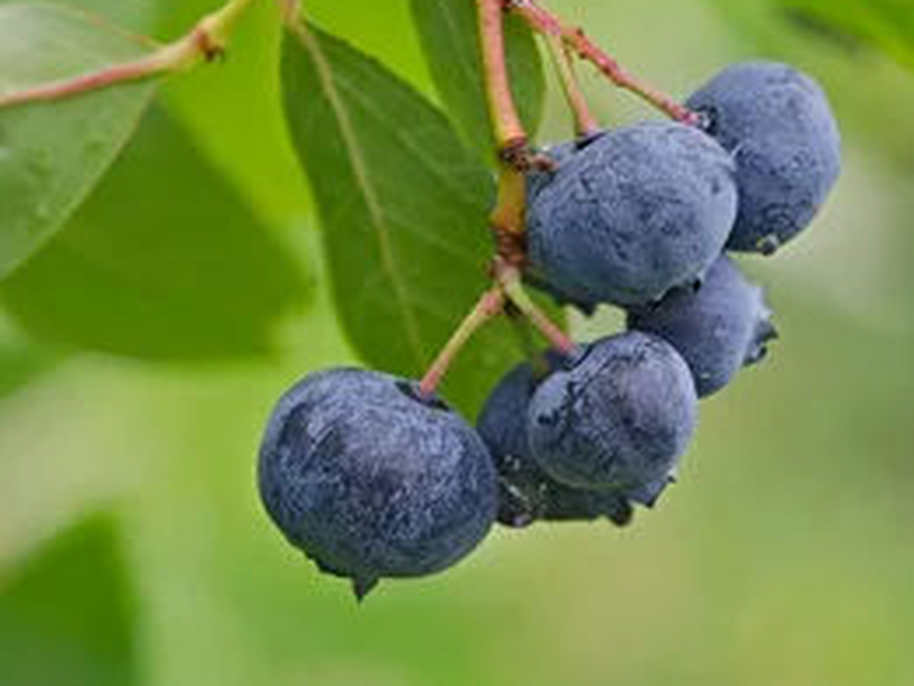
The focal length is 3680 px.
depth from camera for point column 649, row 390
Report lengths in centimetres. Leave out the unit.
22
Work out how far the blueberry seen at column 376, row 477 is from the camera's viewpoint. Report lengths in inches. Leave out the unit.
9
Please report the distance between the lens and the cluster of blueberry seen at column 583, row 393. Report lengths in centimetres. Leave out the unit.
22
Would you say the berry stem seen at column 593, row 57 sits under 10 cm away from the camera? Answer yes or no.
No.
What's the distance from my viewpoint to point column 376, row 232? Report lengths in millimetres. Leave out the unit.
242
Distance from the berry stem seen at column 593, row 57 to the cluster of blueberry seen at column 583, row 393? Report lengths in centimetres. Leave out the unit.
2
